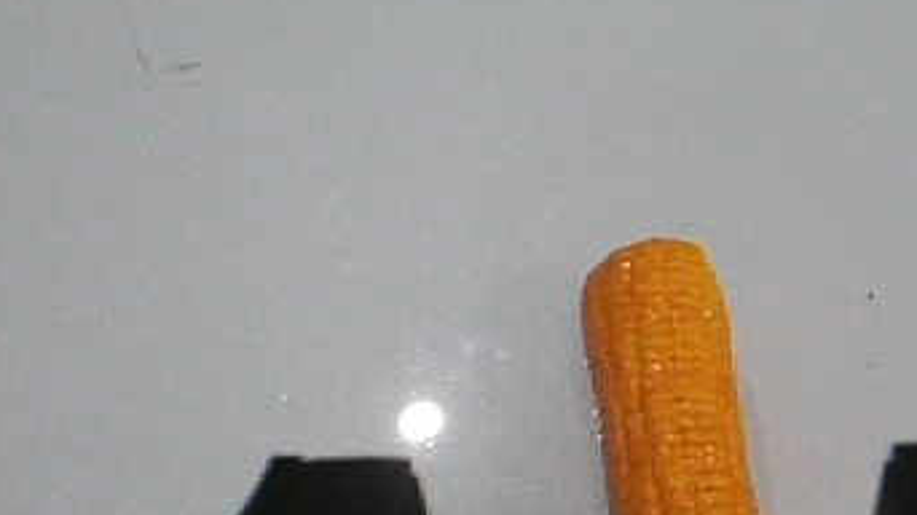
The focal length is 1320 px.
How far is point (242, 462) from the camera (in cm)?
40.2
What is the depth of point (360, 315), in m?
0.436
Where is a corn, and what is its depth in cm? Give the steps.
Position in the image: (658, 328)
Endpoints: (610, 484), (748, 462)
Size in the image = sqrt((748 - 610)**2 + (484 - 462)**2) = 140 px
Real size ~ 3.8 cm
Distance from the camera = focal length * real size / size in the image = 1320 * 3.8 / 140 = 35.8 cm
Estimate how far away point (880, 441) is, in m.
0.397
